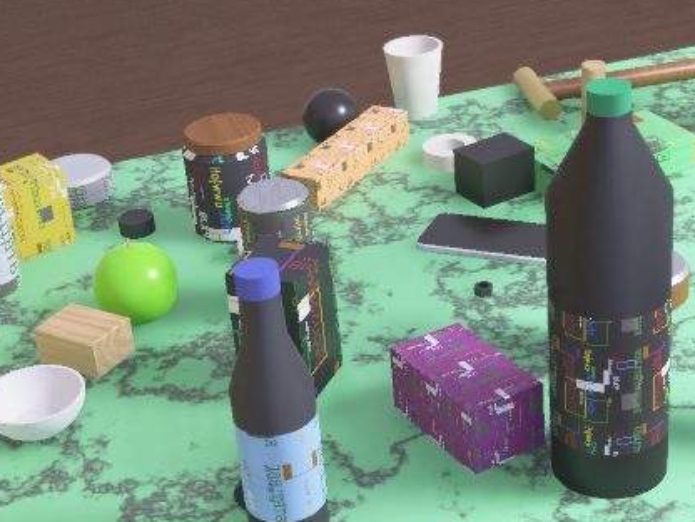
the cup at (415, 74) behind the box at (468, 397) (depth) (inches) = 23.8
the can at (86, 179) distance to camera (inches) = 63.9
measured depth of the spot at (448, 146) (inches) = 65.9
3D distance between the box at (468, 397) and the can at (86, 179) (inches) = 25.4
